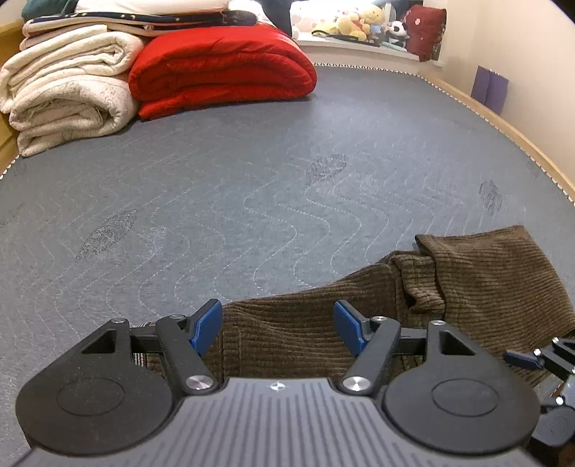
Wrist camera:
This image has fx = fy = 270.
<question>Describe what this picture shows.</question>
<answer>A black gripper with blue fingertips is over a rumpled dark brown cloth on a grey bed, with folded bedding and soft toys at the back.</answer>
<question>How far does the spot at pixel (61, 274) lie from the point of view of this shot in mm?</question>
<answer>355 millimeters</answer>
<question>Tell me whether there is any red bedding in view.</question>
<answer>Yes, there is.</answer>
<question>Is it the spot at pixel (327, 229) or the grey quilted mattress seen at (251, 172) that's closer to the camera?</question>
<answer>the spot at pixel (327, 229)</answer>
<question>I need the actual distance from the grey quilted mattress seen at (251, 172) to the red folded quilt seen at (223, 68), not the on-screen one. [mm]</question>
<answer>430 millimeters</answer>
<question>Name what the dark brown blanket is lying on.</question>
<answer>The grey quilted mattress</answer>
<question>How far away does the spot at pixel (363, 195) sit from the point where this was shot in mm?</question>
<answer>491 millimeters</answer>
